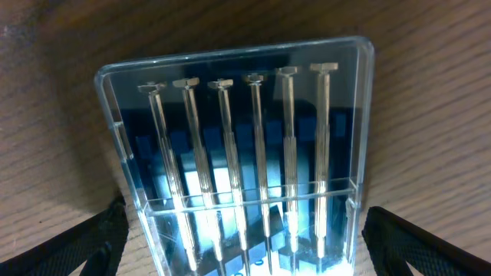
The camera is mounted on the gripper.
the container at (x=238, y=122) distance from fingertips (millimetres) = 42
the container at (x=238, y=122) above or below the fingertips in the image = above
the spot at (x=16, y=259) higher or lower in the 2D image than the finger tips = lower
